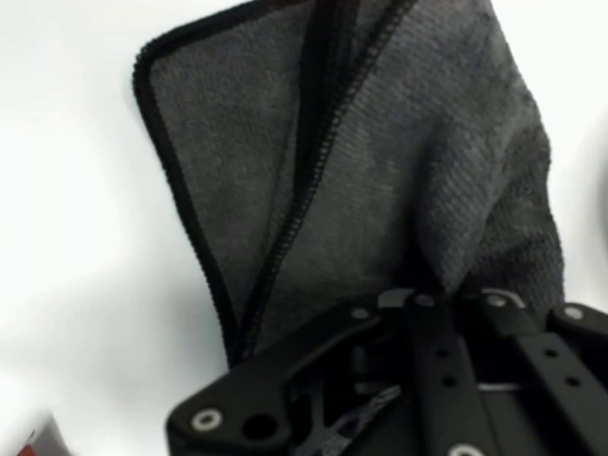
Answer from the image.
Estimate how far from the lens the surface at column 182, row 391 is. I need it in cm. No need to be exact. Write numbers in words.
eighteen centimetres
How much distance lies between the surface at column 161, row 37 and the black cloth near column 368, row 190, point to point? I need it in cm. No need to be exact. Write numbers in words.
nine centimetres
Find the distance between the black cloth near column 368, row 190 and the camera. I need it in cm. No need to be exact. Write numbers in words.
fifteen centimetres
